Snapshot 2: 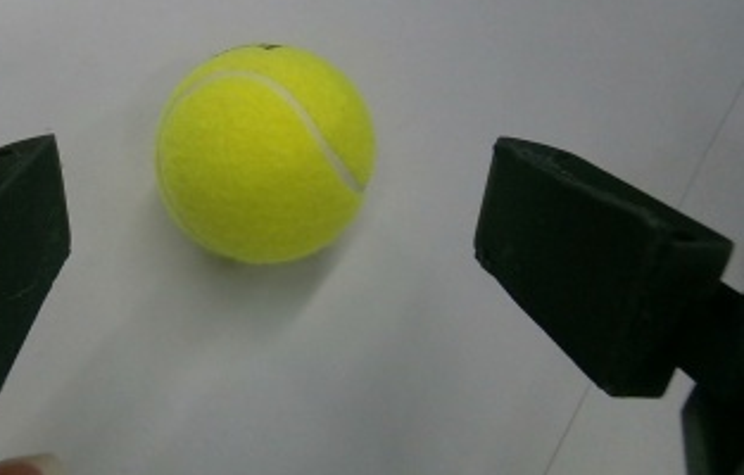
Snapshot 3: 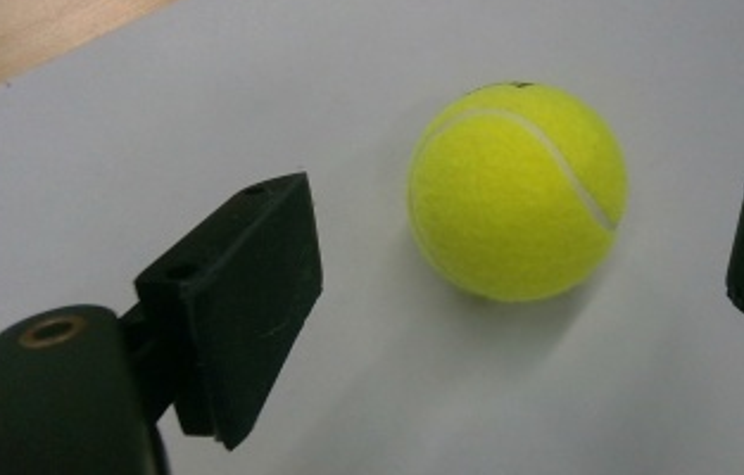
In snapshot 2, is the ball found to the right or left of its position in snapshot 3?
left
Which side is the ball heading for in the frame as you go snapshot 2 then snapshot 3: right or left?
right
